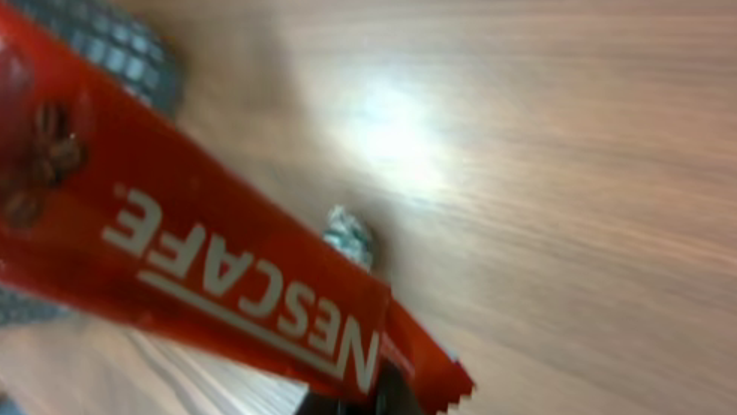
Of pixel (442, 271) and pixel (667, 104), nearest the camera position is pixel (667, 104).
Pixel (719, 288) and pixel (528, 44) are 0.19 m apart.
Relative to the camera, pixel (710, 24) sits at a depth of 0.28 m.
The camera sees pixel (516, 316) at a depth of 0.31 m.
